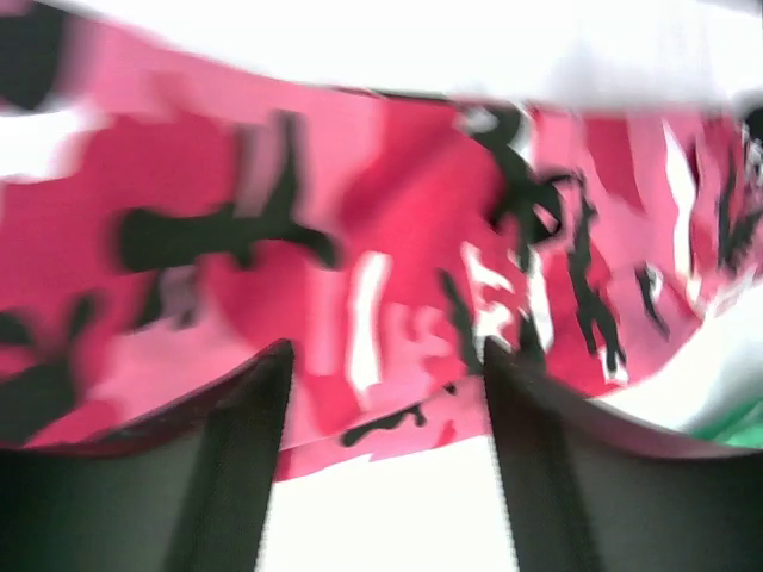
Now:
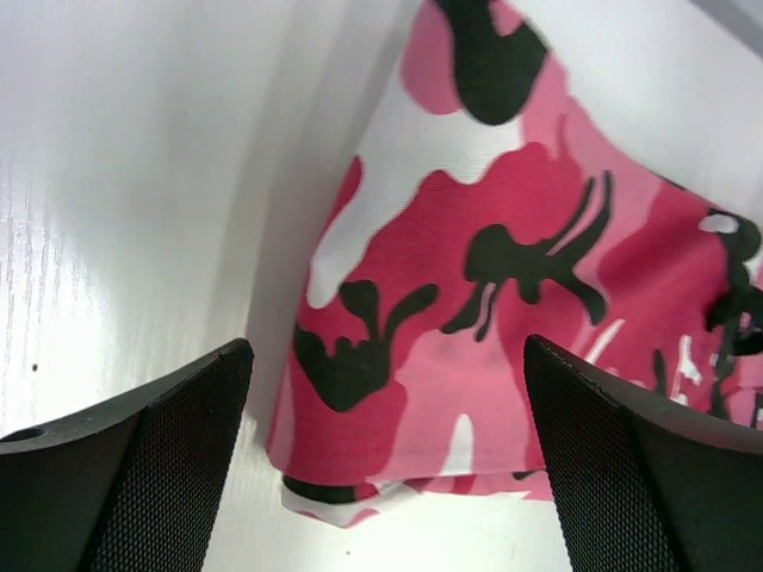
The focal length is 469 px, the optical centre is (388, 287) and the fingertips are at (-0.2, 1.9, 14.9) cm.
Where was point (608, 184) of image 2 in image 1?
[286, 122]
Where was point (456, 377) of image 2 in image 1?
[173, 371]
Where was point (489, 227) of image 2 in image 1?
[127, 213]
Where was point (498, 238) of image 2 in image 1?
[152, 221]
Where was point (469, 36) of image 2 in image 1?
out of view
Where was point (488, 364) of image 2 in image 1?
[216, 345]
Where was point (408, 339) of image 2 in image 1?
[91, 350]
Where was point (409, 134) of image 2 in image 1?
out of view
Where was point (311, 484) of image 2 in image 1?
out of view
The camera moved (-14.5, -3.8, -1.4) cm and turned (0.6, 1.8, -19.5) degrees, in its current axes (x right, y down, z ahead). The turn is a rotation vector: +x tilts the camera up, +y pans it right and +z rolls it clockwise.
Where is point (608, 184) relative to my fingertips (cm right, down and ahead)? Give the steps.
Same point in image 1: (286, 122)
Lens distortion: small
Without the rotation = (286, 122) rotated by (-0.6, -1.8, 19.5) degrees = (332, 99)
Disparity in x = 332 - 608 = -276 px
Pixels from centre = 332 - 388 = -56 px
Depth = (focal length * move right - pixels from centre * move ahead) / disparity = (469 * (-14.5) - (-56) * (-1.4)) / (-276) = (-6800.5 - 78.4) / (-276) = -6878.9 / (-276) = 24.9 cm
Right of the camera: about 11.8 cm
Down from the camera: about -5.6 cm
Offset = (right, down, depth) - fingertips = (11.8, -5.6, 24.9) - (-0.2, 1.9, 14.9) = (12.0, -7.5, 10.0) cm
If I closed now, would that point be between the fingertips? no
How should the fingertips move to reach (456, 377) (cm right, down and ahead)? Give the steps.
Same point in image 1: (173, 371)
Lens distortion: small
Without the rotation = (173, 371) rotated by (-0.6, -1.8, 19.5) degrees = (138, 297)
Disparity in x = 138 - 456 = -318 px
Pixels from centre = 138 - 388 = -250 px
Depth = (focal length * move right - pixels from centre * move ahead) / disparity = (469 * (-14.5) - (-250) * (-1.4)) / (-318) = (-6800.5 - 350) / (-318) = -7150.5 / (-318) = 22.5 cm
Right of the camera = (x - centre x) * depth / focal length = (456 - 388) * 22.5 / 469 = 3.3 cm
Down from the camera = (y - centre y) * depth / focal length = (377 - 287) * 22.5 / 469 = 4.3 cm
Offset = (right, down, depth) - fingertips = (3.3, 4.3, 22.5) - (-0.2, 1.9, 14.9) = (3.5, 2.4, 7.6) cm
If I closed now, would that point be between the fingertips? no
